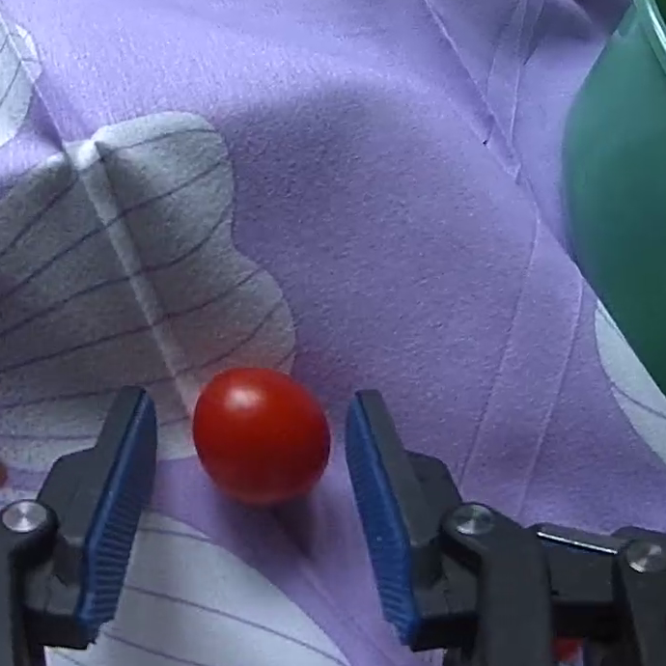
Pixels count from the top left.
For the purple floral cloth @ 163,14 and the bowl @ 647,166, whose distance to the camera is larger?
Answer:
purple floral cloth
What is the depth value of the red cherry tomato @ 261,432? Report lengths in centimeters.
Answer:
10.6
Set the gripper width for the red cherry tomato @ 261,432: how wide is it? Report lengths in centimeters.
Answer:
2.7
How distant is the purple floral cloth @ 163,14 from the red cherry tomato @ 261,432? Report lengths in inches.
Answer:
4.9
